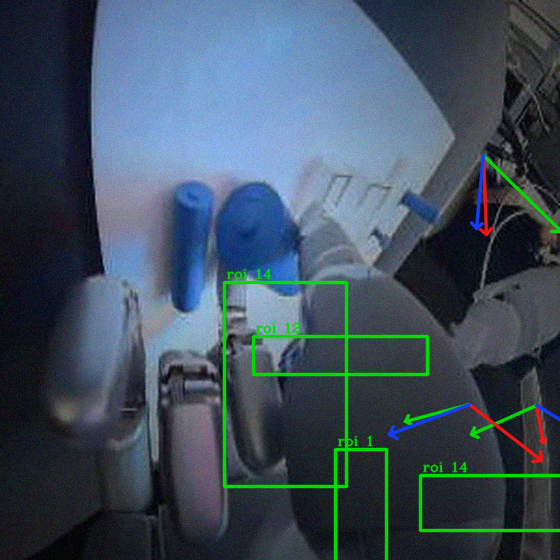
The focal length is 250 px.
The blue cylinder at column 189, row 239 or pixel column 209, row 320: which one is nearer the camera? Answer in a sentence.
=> Between the blue cylinder at column 189, row 239 and pixel column 209, row 320, the one more in the foreground is the blue cylinder at column 189, row 239.
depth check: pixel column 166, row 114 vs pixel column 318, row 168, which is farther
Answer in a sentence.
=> Of pixel column 166, row 114 and pixel column 318, row 168, the one with the larger depth is pixel column 318, row 168.
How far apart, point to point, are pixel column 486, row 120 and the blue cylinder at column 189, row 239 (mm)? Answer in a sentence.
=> The real-world distance between pixel column 486, row 120 and the blue cylinder at column 189, row 239 is approximately 553 mm.
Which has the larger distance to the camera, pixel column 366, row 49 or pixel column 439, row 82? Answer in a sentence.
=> In terms of distance to the camera, between pixel column 366, row 49 and pixel column 439, row 82 the larger belongs to pixel column 439, row 82.
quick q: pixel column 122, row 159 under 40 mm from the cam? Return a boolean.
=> False
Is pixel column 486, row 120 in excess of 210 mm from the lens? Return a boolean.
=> True
